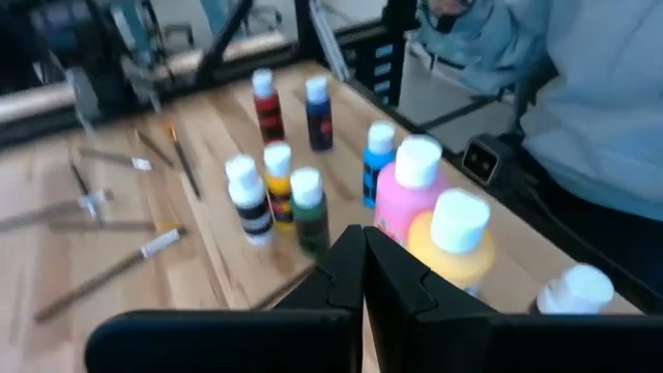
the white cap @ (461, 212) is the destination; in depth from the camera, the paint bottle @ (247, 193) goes closer
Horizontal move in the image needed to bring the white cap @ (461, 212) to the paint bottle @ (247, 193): left.
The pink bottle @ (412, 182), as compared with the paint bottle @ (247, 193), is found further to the right in the image.
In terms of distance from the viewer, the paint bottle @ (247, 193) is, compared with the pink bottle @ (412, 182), farther.
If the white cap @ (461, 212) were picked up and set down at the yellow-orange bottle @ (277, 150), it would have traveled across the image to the left.
